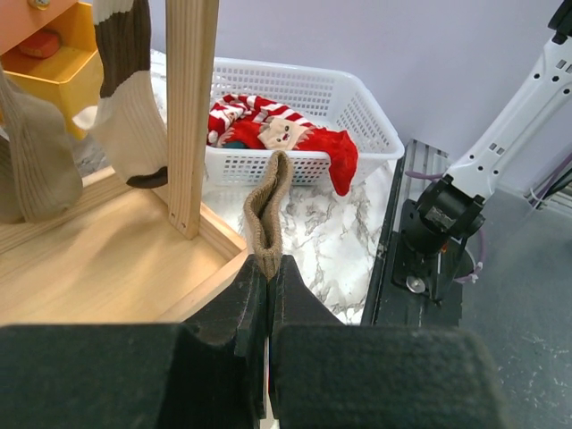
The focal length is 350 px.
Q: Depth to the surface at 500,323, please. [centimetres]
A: 53.0cm
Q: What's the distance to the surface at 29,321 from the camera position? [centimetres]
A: 37.7cm
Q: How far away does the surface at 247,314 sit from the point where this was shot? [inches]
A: 3.3in
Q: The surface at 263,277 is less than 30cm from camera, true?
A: Yes
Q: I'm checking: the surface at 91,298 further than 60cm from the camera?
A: No
